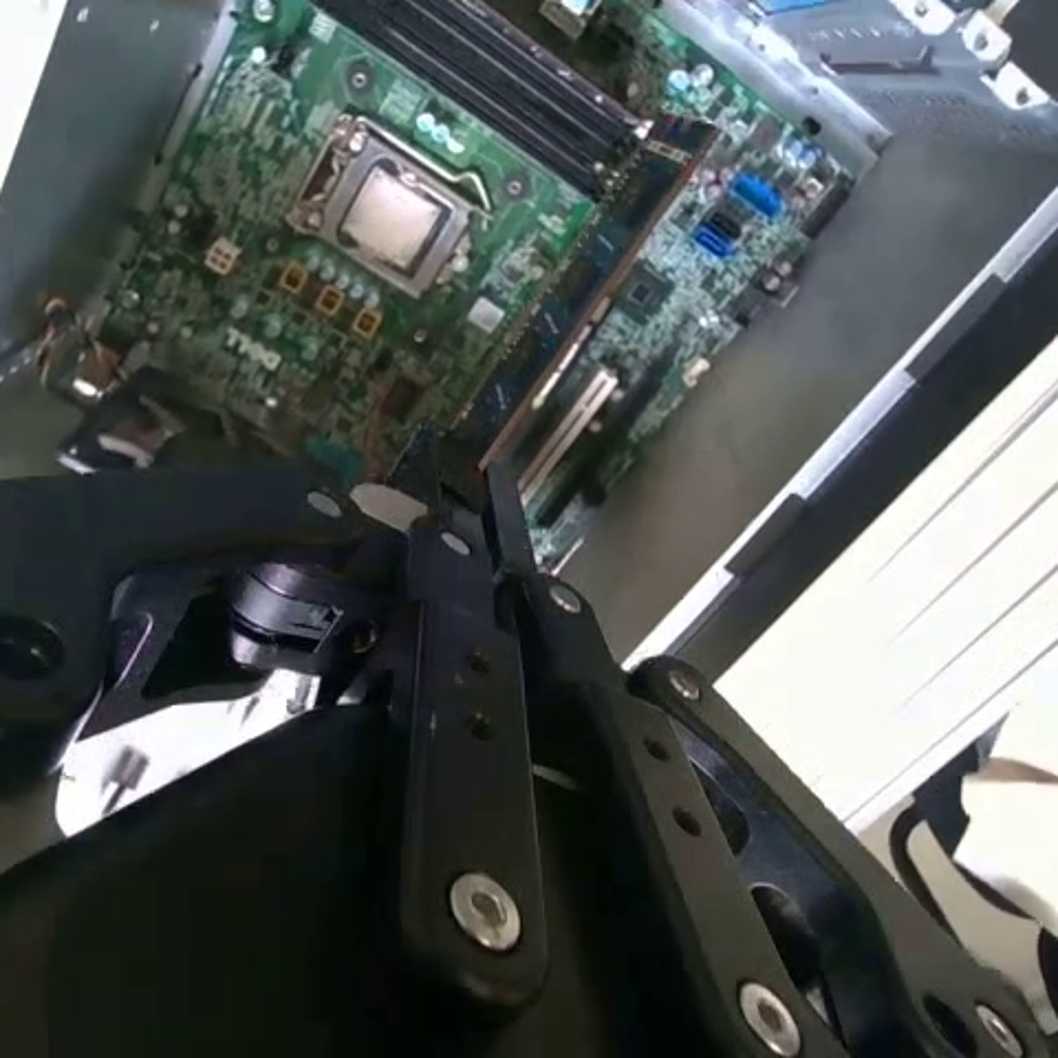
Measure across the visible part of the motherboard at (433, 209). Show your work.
Actual span ~ 24.5 cm
Endpoints: (207, 85), (710, 360)
Span in the image = sqrt((710 - 207)**2 + (360 - 85)**2) = 573 px
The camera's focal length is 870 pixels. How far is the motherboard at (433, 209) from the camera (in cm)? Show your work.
Distance from the camera = focal length * actual span / span in the image = 870 * 24.5 / 573 = 37.2 cm
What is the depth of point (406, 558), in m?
0.115
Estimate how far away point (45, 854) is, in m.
0.060
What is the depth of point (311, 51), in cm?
34.2
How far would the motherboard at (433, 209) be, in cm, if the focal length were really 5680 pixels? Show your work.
Distance from the camera = focal length * actual span / span in the image = 5680 * 24.5 / 573 = 242.9 cm
